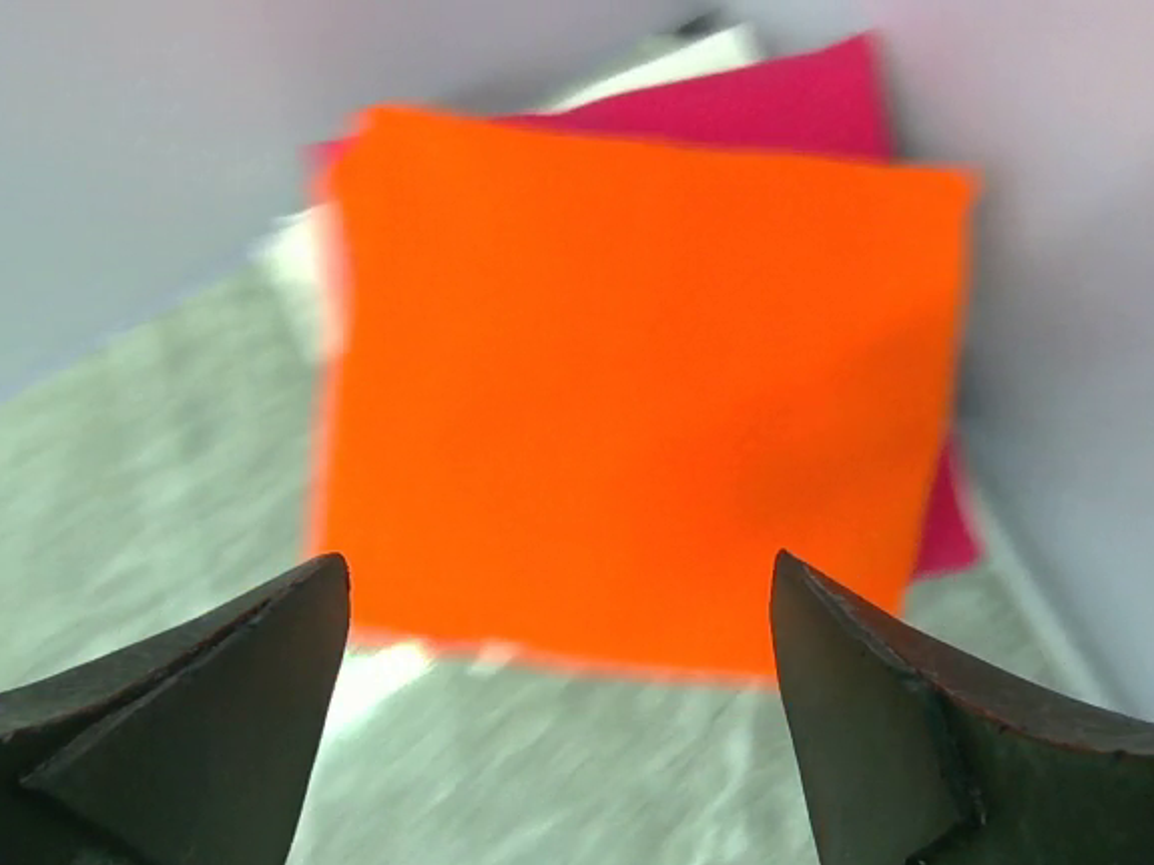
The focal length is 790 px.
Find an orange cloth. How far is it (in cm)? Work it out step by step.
Position in the image: (637, 370)
Opposite edges: (332, 368), (944, 438)
Size in the image = √((944 - 332)² + (438 - 368)²) = 616 px
Physical size ≈ 23.4 cm
Depth = focal length · physical size / size in the image = 790 · 23.4 / 616 = 30.0 cm
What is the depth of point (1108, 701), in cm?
38.2
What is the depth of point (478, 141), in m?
0.306
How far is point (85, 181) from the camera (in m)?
0.315
